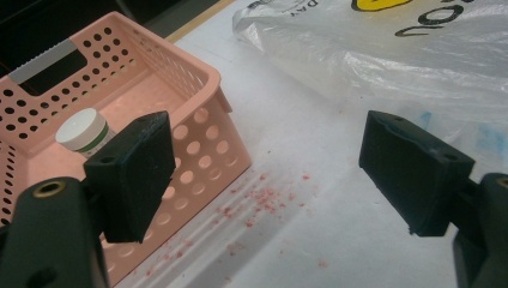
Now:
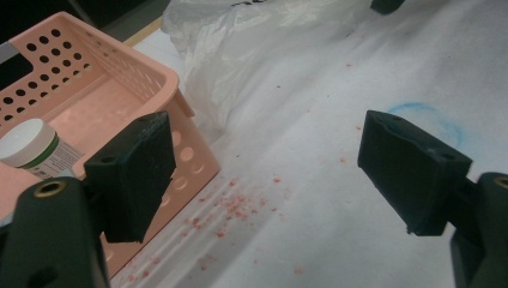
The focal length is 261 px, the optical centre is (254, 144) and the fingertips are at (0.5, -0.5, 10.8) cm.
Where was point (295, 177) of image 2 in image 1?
[324, 175]
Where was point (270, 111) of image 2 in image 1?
[303, 109]
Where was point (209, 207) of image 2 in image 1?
[239, 198]
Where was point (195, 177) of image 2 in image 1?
[229, 169]
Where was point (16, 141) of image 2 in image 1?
[73, 127]
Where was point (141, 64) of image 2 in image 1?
[184, 60]
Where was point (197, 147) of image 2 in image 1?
[232, 140]
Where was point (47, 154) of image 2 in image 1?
[99, 140]
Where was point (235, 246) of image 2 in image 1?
[263, 236]
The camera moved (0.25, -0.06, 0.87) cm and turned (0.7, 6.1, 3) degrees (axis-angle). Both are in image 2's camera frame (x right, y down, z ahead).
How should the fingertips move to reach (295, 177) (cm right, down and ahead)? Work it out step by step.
In image 1: (324, 175)
Lens distortion: small
Without the rotation = (324, 175) rotated by (-0.7, -6.1, -3) degrees = (297, 175)
Disparity in x = 297 − 295 = 2 px, too small to triangulate
Depth ≈ 17.3 cm
Right of the camera = (x − centre x) × depth ÷ focal length = (295 − 254) × 17.3 ÷ 261 = 2.7 cm
Down from the camera = (y − centre y) × depth ÷ focal length = (177 − 144) × 17.3 ÷ 261 = 2.2 cm
From the fingertips = (right, down, depth) − fingertips = (2.7, 2.2, 17.3) − (0.5, -0.5, 10.8) = (2.2, 2.7, 6.5) cm
Between the fingers? no
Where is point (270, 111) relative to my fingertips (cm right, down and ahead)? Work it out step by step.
In image 1: (303, 109)
Lens distortion: small
Without the rotation = (303, 109) rotated by (-0.7, -6.1, -3) degrees = (273, 111)
Disparity in x = 273 − 270 = 3 px, too small to triangulate
Depth ≈ 21.8 cm
Right of the camera = (x − centre x) × depth ÷ focal length = (270 − 254) × 21.8 ÷ 261 = 1.3 cm
Down from the camera = (y − centre y) × depth ÷ focal length = (111 − 144) × 21.8 ÷ 261 = -2.8 cm
From the fingertips = (right, down, depth) − fingertips = (1.3, -2.8, 21.8) − (0.5, -0.5, 10.8) = (0.8, -2.3, 11.0) cm
Between the fingers? no
